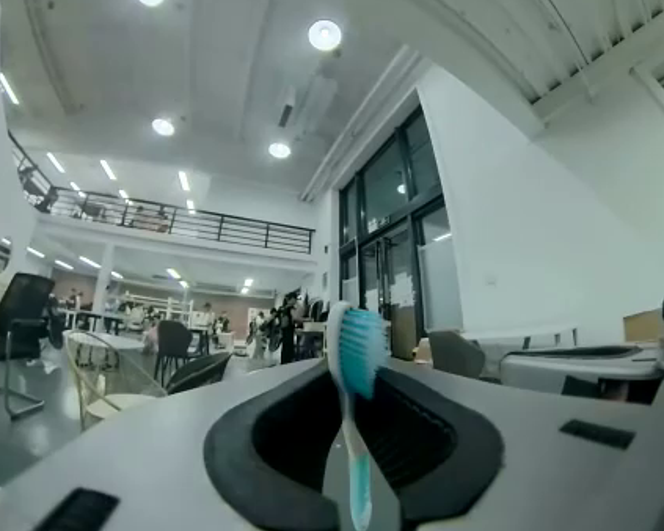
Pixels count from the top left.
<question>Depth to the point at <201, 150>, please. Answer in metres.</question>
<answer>5.15m</answer>
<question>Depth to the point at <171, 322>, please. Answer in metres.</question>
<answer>2.31m</answer>
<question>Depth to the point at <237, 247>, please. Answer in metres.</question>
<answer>5.20m</answer>
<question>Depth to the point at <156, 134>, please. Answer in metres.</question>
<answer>4.56m</answer>
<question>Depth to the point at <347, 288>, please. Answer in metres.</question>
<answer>5.11m</answer>
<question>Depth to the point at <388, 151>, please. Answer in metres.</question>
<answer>4.25m</answer>
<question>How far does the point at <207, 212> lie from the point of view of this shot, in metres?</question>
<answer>5.19m</answer>
